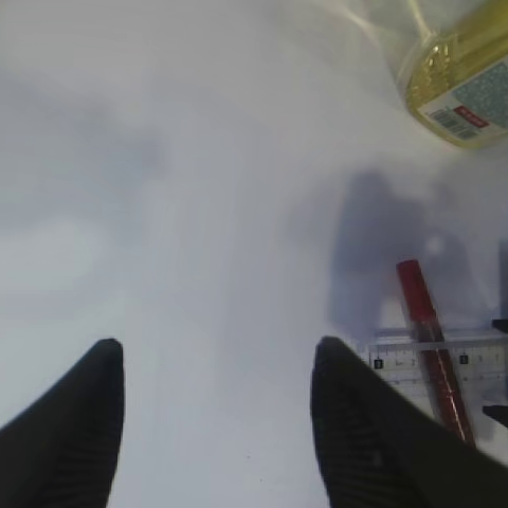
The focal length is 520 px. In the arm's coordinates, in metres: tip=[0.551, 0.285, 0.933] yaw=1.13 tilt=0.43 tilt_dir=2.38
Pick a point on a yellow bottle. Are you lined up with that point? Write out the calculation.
Yellow bottle: at (478, 84)
Where the gripper would land: (171, 306)
Offset right in the picture ≈ 0.139 m
Offset up in the picture ≈ 0.110 m
Picture right, in the arm's axes = (cos(yaw), sin(yaw)) = (cos(1.13), sin(1.13)) = (0.427, 0.904)
Picture up, in the arm's axes = (-sin(yaw), cos(yaw)) = (-0.904, 0.427)
Move = offset right × picture right + offset up × picture up = 0.139 × (0.427, 0.904) + 0.110 × (-0.904, 0.427) = (-0.040, 0.173) m
Goal = tip + move = (0.551, 0.285) + (-0.040, 0.173) = (0.511, 0.458) m
Length of the move = √((-0.040)² + 0.173²) = 0.178 m
Lined up (within 0.02 m)? 0.178 ≥ 0.02, so no
